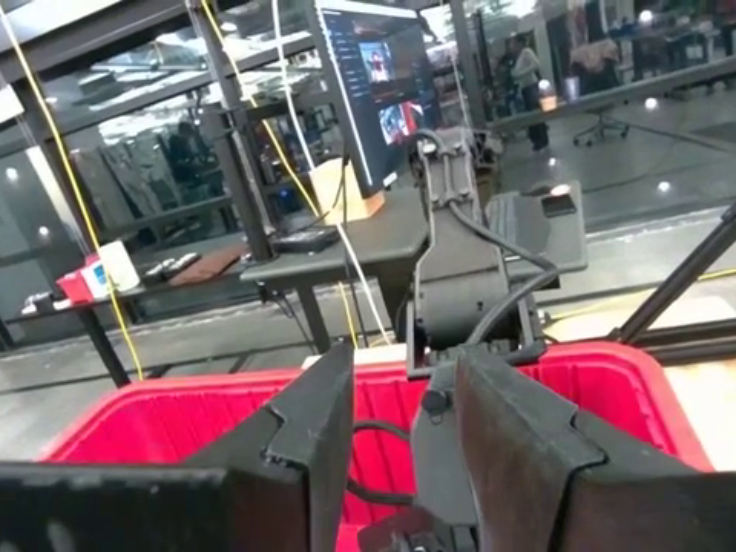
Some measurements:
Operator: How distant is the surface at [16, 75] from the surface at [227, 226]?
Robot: 1.74 m
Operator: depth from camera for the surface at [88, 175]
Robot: Estimated at 3.67 m.
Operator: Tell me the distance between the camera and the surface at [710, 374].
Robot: I'd say 0.65 m.
